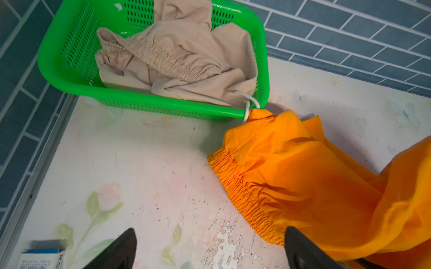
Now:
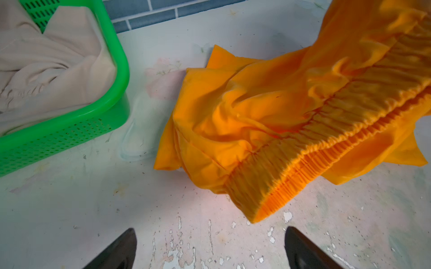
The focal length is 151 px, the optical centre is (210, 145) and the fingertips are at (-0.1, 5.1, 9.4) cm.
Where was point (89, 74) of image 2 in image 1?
[237, 84]
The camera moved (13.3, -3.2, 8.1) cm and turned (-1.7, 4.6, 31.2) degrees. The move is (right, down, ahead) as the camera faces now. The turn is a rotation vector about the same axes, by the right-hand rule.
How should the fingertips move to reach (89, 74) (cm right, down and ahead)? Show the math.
Match in image 1: (237, 84)
Lens distortion: small
With the camera's turn undone = (237, 84) rotated by (1.7, -4.6, -31.2) degrees = (189, 77)
Parallax in x = 189 - 89 = 100 px
Pixels from centre = 189 - 210 = -21 px
Depth = (focal length * move right - pixels from centre * move ahead) / parallax = (151 * 13.3 - (-21) * 8.1) / 100 = (2008.3 - (-170.1)) / 100 = 2178.4 / 100 = 21.8 cm
Right of the camera: about -17.4 cm
Down from the camera: about -9.6 cm
Offset = (right, down, depth) - fingertips = (-17.4, -9.6, 21.8) - (-0.1, 5.1, 9.4) = (-17.3, -14.7, 12.4) cm
Between the fingers? no
